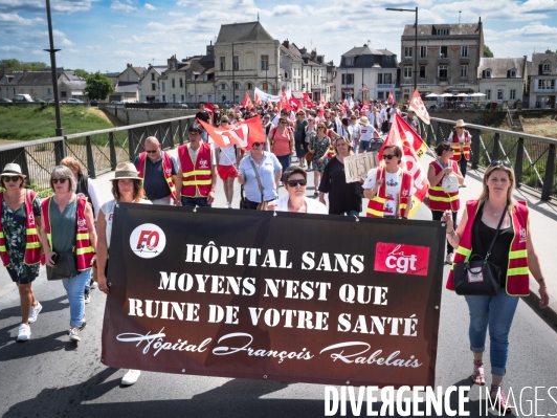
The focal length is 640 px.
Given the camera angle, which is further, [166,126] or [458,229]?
[166,126]

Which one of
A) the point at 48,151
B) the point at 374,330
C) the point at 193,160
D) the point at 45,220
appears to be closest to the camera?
the point at 374,330

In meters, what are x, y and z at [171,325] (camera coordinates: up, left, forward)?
(-0.89, 0.82, 4.89)

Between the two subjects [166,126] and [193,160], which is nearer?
[193,160]

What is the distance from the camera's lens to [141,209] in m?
4.94

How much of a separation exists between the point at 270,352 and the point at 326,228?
3.34 ft

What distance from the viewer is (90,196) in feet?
23.9

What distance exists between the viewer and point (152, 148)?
8.29 m

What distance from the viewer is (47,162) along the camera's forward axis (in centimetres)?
1465

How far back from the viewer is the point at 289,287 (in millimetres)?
4796

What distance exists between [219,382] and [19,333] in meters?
2.28

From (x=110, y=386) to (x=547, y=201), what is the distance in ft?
35.7

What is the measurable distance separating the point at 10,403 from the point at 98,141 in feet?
48.1

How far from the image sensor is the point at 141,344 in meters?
4.91

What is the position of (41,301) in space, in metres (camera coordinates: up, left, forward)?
(-1.10, 2.84, 7.63)

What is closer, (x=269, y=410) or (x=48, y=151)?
(x=269, y=410)

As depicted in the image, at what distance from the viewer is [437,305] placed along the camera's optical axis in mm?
4653

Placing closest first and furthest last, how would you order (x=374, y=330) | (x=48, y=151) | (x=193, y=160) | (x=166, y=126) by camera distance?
1. (x=374, y=330)
2. (x=193, y=160)
3. (x=48, y=151)
4. (x=166, y=126)

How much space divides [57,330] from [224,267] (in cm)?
273

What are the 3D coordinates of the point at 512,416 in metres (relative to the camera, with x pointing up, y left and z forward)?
(-1.55, -1.75, 4.74)

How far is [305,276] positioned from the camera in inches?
188

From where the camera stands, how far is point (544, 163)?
47.4 ft

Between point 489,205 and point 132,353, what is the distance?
9.83ft
